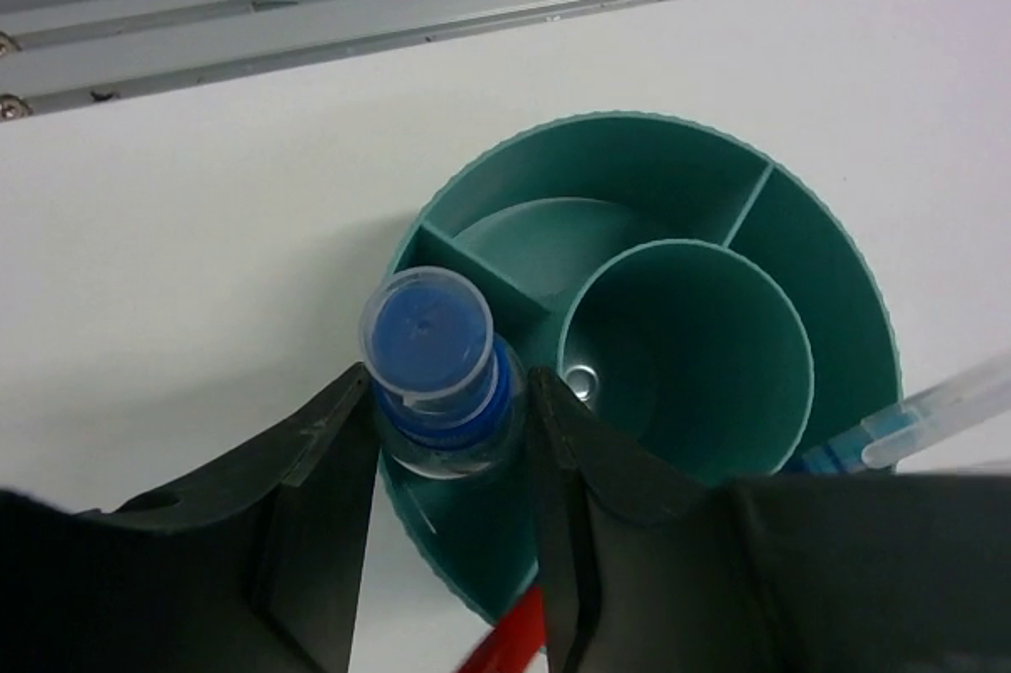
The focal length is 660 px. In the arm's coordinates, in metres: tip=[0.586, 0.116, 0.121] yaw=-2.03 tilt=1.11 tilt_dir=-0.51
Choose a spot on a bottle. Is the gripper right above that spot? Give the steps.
Bottle: at (426, 335)
Where the gripper would land: (451, 378)
Offset right in the picture ≈ -0.007 m
Offset up in the picture ≈ 0.002 m
Picture right, in the arm's axes = (cos(yaw), sin(yaw)) = (cos(-2.03), sin(-2.03)) = (-0.443, -0.896)
Picture up, in the arm's axes = (-sin(yaw), cos(yaw)) = (0.896, -0.443)
Move = offset right × picture right + offset up × picture up = -0.007 × (-0.443, -0.896) + 0.002 × (0.896, -0.443) = (0.005, 0.005) m
Target = tip + move = (0.586, 0.116) + (0.005, 0.005) = (0.591, 0.121) m
Length of the move = √(0.005² + 0.005²) = 0.007 m
Lined up (within 0.02 m)? 0.007 < 0.02, so yes
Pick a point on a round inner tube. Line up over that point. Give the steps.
Round inner tube: at (687, 335)
Where the gripper would land: (451, 378)
Offset right in the picture ≈ 0.072 m
Offset up in the picture ≈ 0.017 m
Picture right, in the arm's axes = (cos(yaw), sin(yaw)) = (cos(-2.03), sin(-2.03)) = (-0.443, -0.896)
Picture up, in the arm's axes = (-sin(yaw), cos(yaw)) = (0.896, -0.443)
Move = offset right × picture right + offset up × picture up = 0.072 × (-0.443, -0.896) + 0.017 × (0.896, -0.443) = (-0.017, -0.072) m
Target = tip + move = (0.586, 0.116) + (-0.017, -0.072) = (0.569, 0.044) m
Length of the move = √((-0.017)² + (-0.072)²) = 0.074 m
Already lined up (within 0.02 m)? 0.074 ≥ 0.02, so no
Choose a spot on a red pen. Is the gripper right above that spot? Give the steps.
Red pen: at (498, 667)
Where the gripper would land: (451, 378)
Offset right in the picture ≈ 0.010 m
Offset up in the picture ≈ -0.061 m
Picture right, in the arm's axes = (cos(yaw), sin(yaw)) = (cos(-2.03), sin(-2.03)) = (-0.443, -0.896)
Picture up, in the arm's axes = (-sin(yaw), cos(yaw)) = (0.896, -0.443)
Move = offset right × picture right + offset up × picture up = 0.010 × (-0.443, -0.896) + (-0.061) × (0.896, -0.443) = (-0.059, 0.018) m
Target = tip + move = (0.586, 0.116) + (-0.059, 0.018) = (0.527, 0.134) m
Length of the move = √((-0.059)² + 0.018²) = 0.062 m
Lined up (within 0.02 m)? 0.062 ≥ 0.02, so no
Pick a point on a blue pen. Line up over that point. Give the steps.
Blue pen: at (944, 408)
Where the gripper would land: (451, 378)
Offset right in the picture ≈ 0.117 m
Offset up in the picture ≈ -0.007 m
Picture right, in the arm's axes = (cos(yaw), sin(yaw)) = (cos(-2.03), sin(-2.03)) = (-0.443, -0.896)
Picture up, in the arm's axes = (-sin(yaw), cos(yaw)) = (0.896, -0.443)
Move = offset right × picture right + offset up × picture up = 0.117 × (-0.443, -0.896) + (-0.007) × (0.896, -0.443) = (-0.058, -0.102) m
Target = tip + move = (0.586, 0.116) + (-0.058, -0.102) = (0.528, 0.014) m
Length of the move = √((-0.058)² + (-0.102)²) = 0.117 m
Already lined up (within 0.02 m)? 0.117 ≥ 0.02, so no
